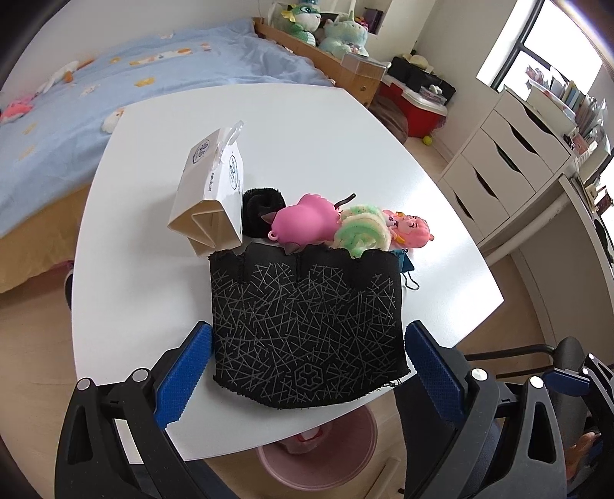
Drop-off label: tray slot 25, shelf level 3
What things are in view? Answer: In view are a white table, a black patterned cloth, a small carton, some small colourful items, a bed, a drawer unit, a bin and gripper fingers.
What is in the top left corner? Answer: A bed with blue bedding
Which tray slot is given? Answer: The tray slot given is 25.
If I drew a straight line from the spot at (355,309) to the point at (307,330), how long would it be? Answer: Measured point to point, the spot at (355,309) and the point at (307,330) are 2.6 centimeters apart.
Of the point at (307,330) and the spot at (284,78), which has the smaller depth? Answer: The nearer to the camera, of the point at (307,330) and the spot at (284,78), is the point at (307,330).
Where along the depth axis is the spot at (348,328), counting from the camera? Answer: The range from the camera to the spot at (348,328) is 11.0 centimeters.
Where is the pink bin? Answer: The pink bin is on the floor under the white table.
